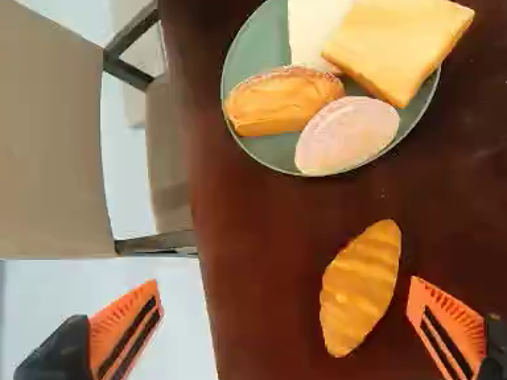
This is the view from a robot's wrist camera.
[request] Would a gripper nudging the croissant straight to the image's closest side edge push it right or left?
[reply] Right
[request] A vertical line starts at the photo's centre and slides sideways. To reach a side edge without ever crossing the croissant, which way should it slide, left or right?
[reply] Left
